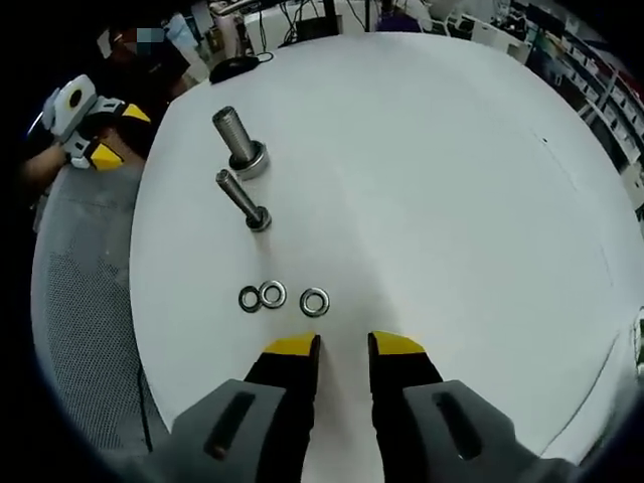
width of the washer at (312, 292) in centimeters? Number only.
1.9
